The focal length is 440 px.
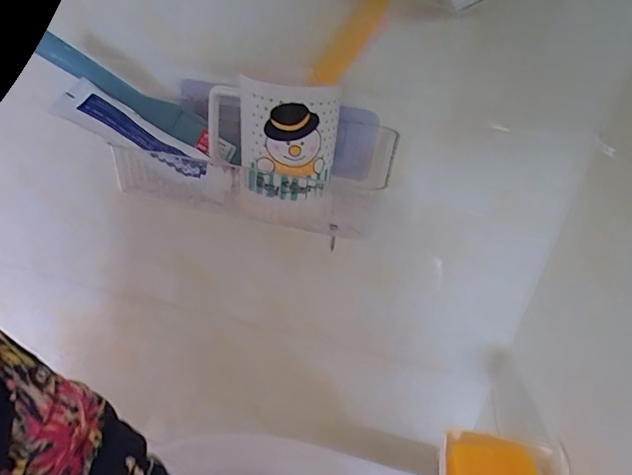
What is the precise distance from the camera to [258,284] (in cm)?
53.1

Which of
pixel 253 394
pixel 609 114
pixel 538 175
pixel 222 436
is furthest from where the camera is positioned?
pixel 253 394

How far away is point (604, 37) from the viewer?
233 millimetres

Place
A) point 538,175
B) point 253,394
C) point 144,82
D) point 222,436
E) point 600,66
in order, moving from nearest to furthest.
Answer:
point 600,66, point 538,175, point 144,82, point 222,436, point 253,394

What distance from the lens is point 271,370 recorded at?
1.915ft

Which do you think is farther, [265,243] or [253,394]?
[253,394]

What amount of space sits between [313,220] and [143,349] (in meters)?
0.377

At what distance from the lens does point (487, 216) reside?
17.19 inches

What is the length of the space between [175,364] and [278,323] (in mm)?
171

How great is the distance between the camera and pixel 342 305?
514 millimetres

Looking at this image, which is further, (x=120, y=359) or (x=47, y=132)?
(x=120, y=359)

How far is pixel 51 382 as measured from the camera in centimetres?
28.3

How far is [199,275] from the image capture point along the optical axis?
1.805ft

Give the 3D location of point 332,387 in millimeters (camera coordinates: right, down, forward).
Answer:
(22, 195, 570)

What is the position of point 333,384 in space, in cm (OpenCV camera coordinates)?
(2.3, 19.0, 56.8)

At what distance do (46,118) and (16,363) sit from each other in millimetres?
301

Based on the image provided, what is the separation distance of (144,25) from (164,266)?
0.278 metres

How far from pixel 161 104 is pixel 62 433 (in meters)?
0.283

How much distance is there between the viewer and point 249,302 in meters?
0.548

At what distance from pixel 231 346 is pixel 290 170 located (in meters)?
0.318

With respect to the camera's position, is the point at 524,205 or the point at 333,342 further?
the point at 333,342

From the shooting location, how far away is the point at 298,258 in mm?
490

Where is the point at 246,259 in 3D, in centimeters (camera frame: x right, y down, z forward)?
(-8.2, 2.6, 51.5)
